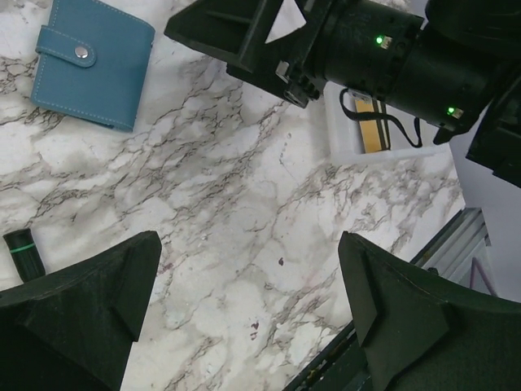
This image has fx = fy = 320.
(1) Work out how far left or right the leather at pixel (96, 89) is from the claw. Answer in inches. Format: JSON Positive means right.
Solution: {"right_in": -5.3}
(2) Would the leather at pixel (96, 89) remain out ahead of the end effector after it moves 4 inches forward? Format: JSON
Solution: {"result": true}
